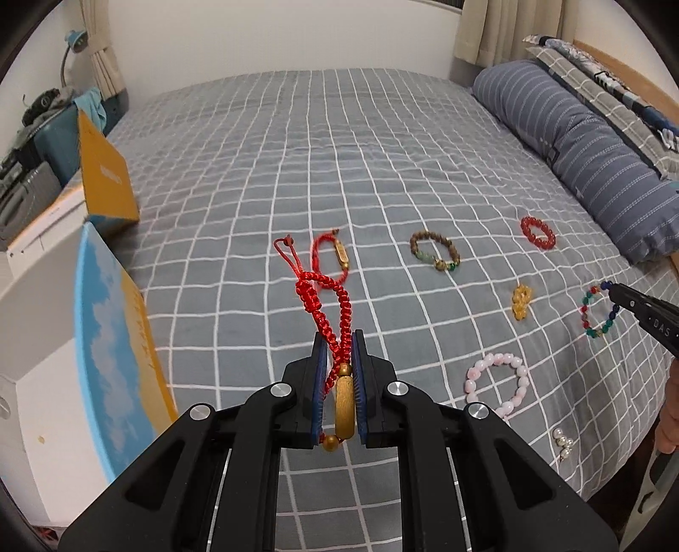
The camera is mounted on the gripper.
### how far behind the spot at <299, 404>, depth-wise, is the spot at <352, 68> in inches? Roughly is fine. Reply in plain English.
Behind the spot at <299, 404>, at a greater camera distance, sits the spot at <352, 68>, by 28 in.

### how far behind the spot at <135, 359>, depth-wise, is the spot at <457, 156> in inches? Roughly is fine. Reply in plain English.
Behind the spot at <135, 359>, at a greater camera distance, sits the spot at <457, 156>, by 13 in.

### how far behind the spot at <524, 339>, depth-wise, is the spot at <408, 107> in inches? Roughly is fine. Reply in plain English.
Behind the spot at <524, 339>, at a greater camera distance, sits the spot at <408, 107>, by 17 in.

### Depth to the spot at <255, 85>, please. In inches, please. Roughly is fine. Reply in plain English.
The spot at <255, 85> appears at a camera distance of 27 in.

